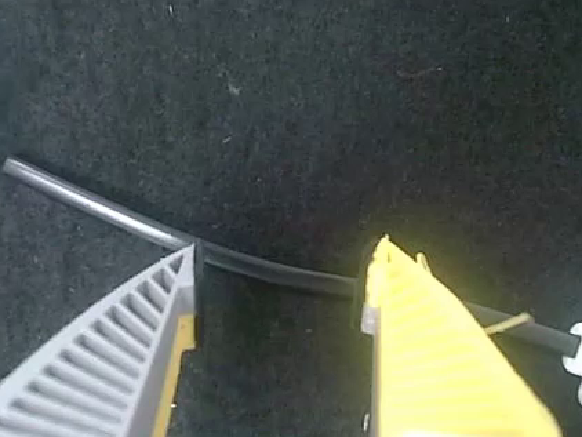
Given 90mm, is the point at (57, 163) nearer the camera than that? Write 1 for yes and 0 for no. 0
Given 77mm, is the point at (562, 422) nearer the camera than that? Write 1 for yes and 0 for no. 0
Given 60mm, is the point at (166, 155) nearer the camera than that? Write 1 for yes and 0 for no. 0
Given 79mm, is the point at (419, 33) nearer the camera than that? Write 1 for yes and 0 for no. 0
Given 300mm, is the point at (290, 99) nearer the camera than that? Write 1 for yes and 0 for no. 1
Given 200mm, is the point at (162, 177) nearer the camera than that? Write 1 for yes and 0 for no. 1
